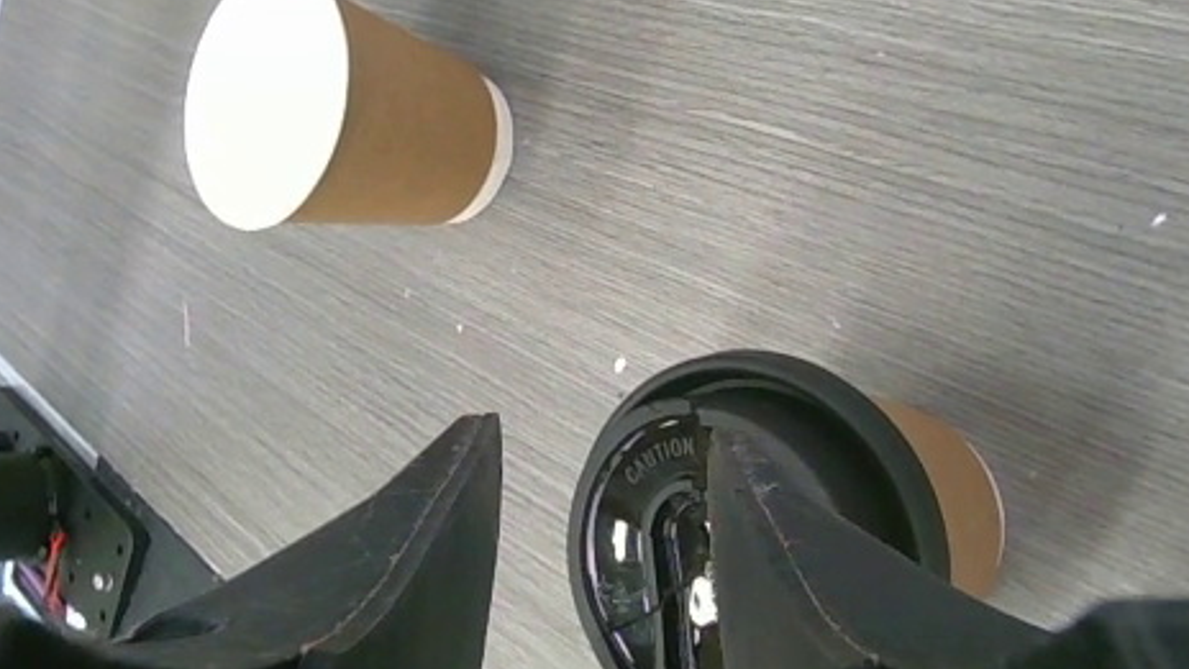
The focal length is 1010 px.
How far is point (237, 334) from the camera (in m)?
0.491
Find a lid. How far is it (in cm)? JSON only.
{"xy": [265, 103], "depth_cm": 32.8}
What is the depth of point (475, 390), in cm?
39.3
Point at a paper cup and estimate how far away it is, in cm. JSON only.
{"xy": [321, 111], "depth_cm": 31.1}
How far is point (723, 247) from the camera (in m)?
0.328
